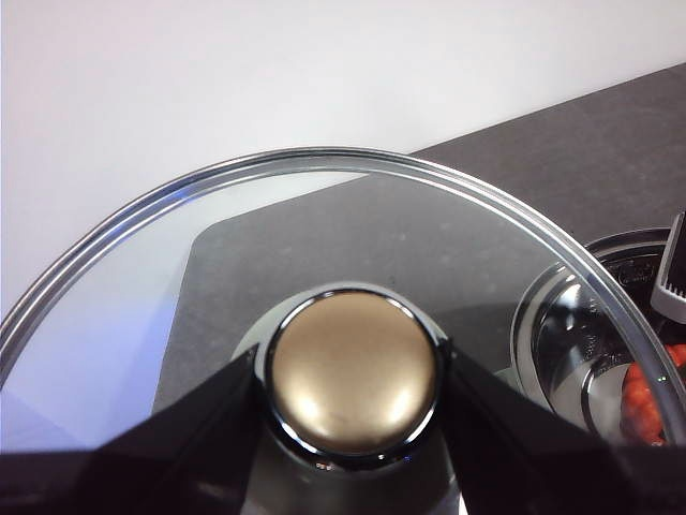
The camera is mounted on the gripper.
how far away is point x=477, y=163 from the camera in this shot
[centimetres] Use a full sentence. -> Point x=477, y=163 has a depth from the camera of 79.0 cm.
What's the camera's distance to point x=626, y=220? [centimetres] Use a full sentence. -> Point x=626, y=220 has a depth from the camera of 61.1 cm.
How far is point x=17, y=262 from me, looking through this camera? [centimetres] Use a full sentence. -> Looking through the camera, point x=17, y=262 is about 87.4 cm away.
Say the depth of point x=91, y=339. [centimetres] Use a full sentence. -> The scene depth at point x=91, y=339 is 84.3 cm.
